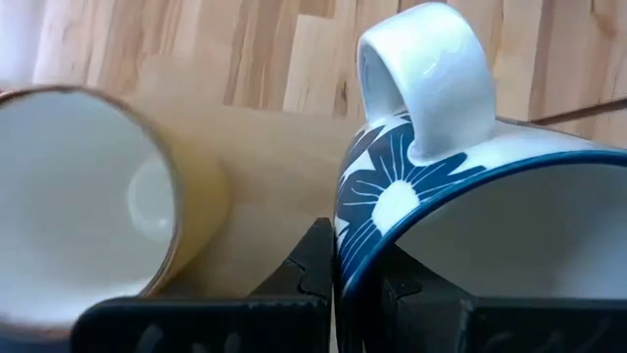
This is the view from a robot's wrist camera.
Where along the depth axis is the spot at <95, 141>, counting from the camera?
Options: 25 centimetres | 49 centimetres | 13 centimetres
13 centimetres
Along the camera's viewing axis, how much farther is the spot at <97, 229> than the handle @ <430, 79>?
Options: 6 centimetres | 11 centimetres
6 centimetres
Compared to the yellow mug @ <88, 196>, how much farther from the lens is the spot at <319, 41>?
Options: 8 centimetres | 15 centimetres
15 centimetres
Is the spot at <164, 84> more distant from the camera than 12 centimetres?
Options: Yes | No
Yes
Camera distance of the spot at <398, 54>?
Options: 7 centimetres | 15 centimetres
7 centimetres
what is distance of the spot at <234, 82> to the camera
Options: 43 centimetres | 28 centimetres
28 centimetres
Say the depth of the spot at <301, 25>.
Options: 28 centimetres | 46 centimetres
28 centimetres
